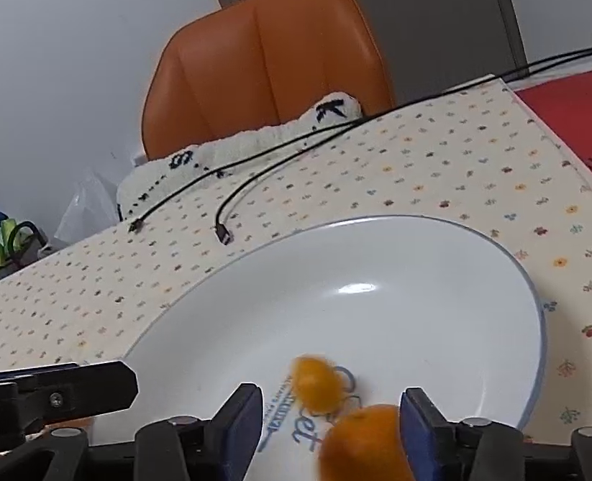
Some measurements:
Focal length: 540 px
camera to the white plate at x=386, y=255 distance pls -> 11 inches
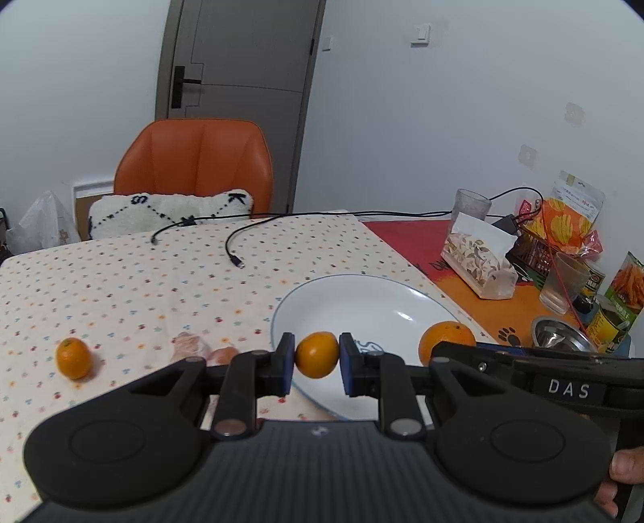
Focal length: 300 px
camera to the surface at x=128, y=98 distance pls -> 44 inches
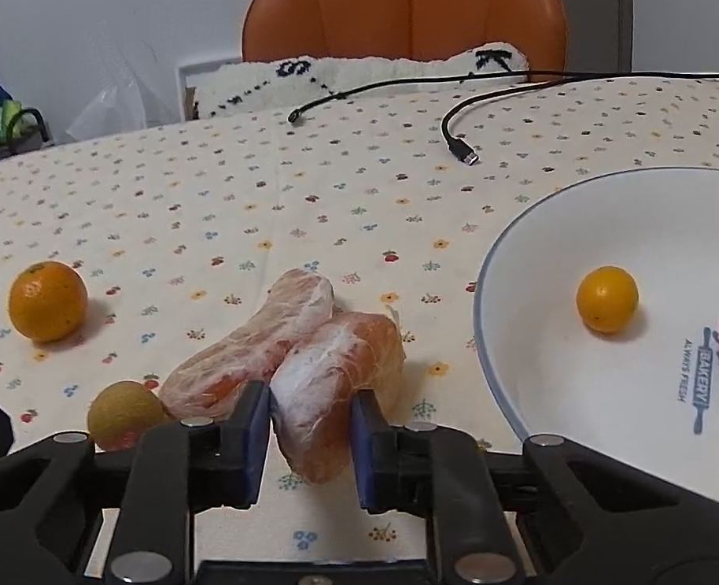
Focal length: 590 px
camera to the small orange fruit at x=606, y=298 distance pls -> 8 inches
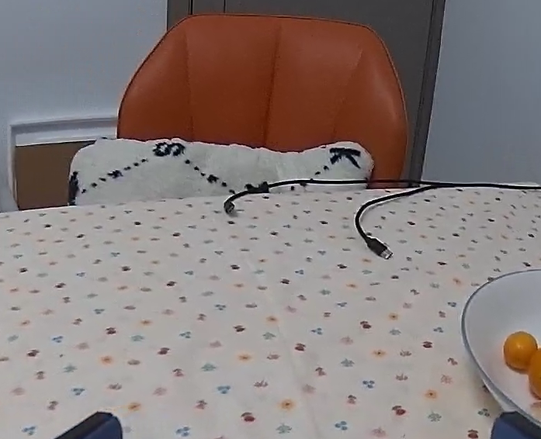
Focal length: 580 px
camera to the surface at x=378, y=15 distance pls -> 70 inches
